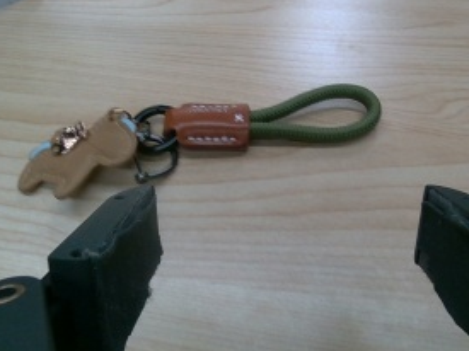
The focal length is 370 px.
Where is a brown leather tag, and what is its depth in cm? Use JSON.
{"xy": [210, 125], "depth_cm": 16.6}
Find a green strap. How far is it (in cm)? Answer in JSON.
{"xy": [265, 130], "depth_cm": 17.1}
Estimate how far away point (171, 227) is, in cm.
15.3
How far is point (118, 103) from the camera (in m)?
0.190
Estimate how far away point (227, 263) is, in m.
0.145
